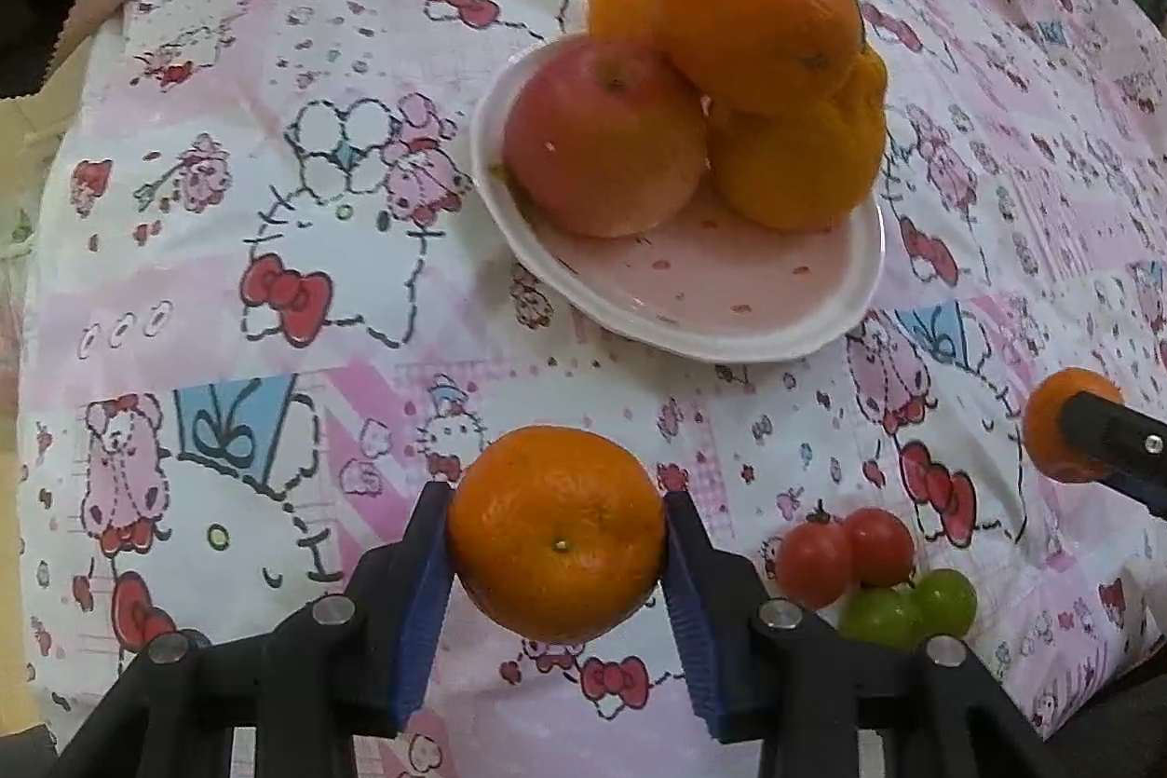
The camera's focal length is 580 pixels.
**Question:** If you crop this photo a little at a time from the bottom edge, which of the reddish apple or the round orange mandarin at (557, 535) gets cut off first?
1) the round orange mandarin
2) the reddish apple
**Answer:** 1

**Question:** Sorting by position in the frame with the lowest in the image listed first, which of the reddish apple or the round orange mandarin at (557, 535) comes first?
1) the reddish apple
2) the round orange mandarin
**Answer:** 2

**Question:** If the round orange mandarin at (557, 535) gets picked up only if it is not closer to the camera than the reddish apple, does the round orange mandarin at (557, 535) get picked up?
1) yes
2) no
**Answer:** 2

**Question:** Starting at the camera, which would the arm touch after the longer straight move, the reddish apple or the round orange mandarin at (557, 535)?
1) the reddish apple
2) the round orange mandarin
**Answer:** 1

